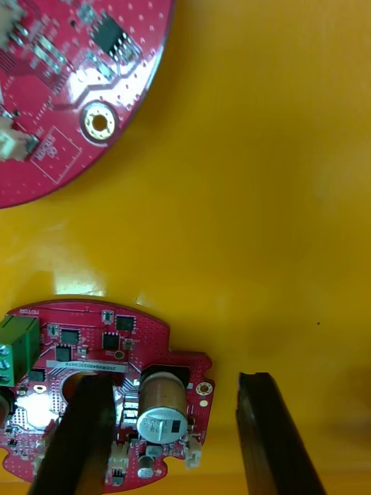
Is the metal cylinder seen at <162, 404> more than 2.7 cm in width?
no

